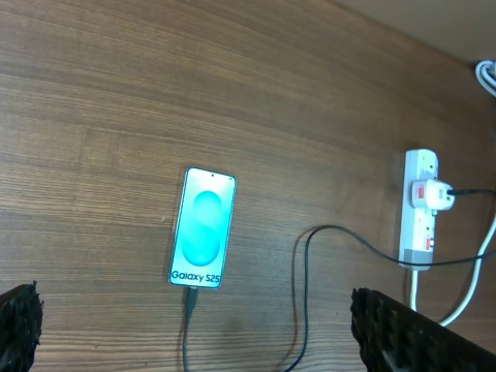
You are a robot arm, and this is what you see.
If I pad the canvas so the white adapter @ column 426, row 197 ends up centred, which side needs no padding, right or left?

left

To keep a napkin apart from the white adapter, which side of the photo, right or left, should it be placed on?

left

